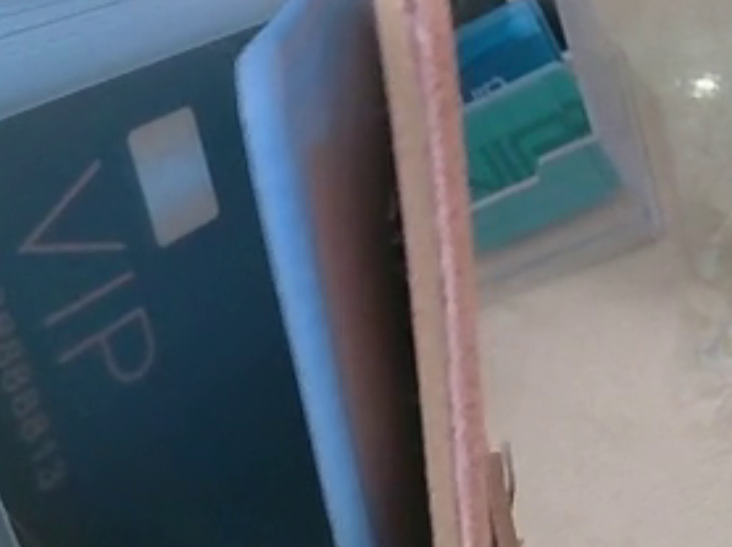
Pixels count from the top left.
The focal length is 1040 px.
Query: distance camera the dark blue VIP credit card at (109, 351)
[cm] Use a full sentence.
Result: The z-distance from the camera to the dark blue VIP credit card at (109, 351) is 9.1 cm.
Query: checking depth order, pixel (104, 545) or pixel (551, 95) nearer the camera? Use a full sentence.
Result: Of the two, pixel (104, 545) and pixel (551, 95), the one nearest the camera is pixel (104, 545).
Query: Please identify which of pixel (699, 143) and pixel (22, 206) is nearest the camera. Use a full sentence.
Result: Looking at pixel (699, 143) and pixel (22, 206), what sits nearer the lens is pixel (22, 206).
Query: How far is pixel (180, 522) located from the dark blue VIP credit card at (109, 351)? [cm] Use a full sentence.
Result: Pixel (180, 522) and the dark blue VIP credit card at (109, 351) sit about 1.9 cm from each other.
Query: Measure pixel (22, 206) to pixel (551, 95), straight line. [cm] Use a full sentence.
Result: A string stretched from pixel (22, 206) to pixel (551, 95) would measure 31.2 cm.
